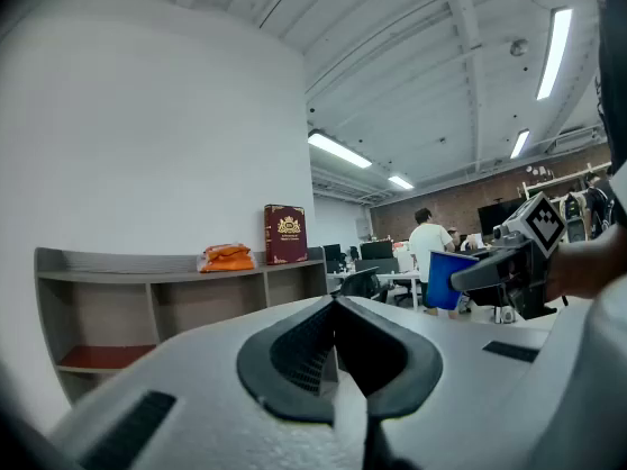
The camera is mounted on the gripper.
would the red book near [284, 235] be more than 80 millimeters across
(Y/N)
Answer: Y
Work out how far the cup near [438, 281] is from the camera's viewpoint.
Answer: 19.5 centimeters
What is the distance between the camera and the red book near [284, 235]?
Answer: 62.1 centimeters
